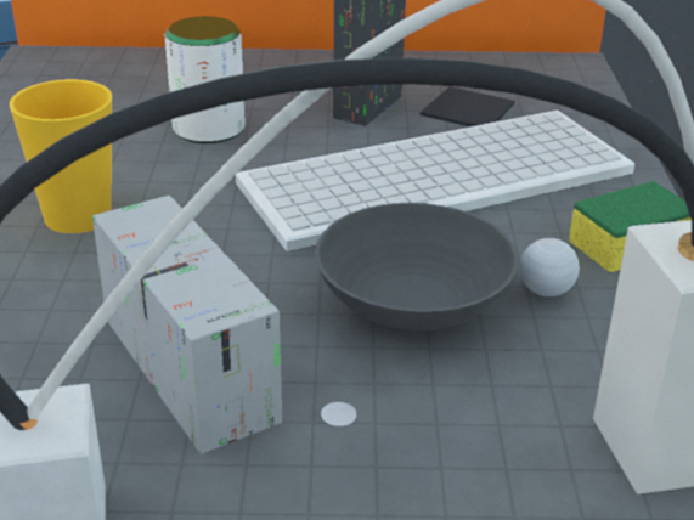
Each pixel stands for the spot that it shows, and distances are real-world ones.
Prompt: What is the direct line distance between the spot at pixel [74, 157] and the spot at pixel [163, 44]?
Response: 87.0 cm

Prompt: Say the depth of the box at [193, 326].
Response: 64.0 cm

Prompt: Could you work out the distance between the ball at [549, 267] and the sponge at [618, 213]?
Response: 10.3 cm

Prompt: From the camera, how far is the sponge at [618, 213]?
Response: 87.0 cm

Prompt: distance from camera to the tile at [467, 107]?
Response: 112.7 cm

